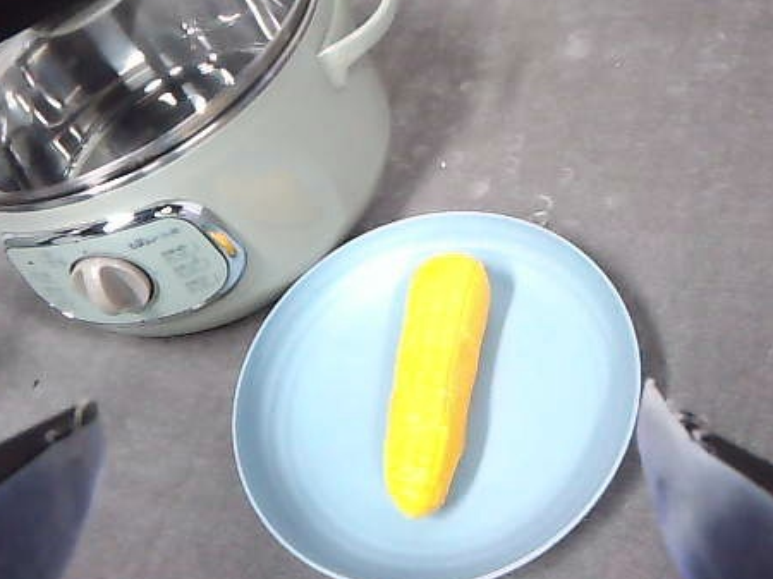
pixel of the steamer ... column 313, row 153
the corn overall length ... 128 millimetres
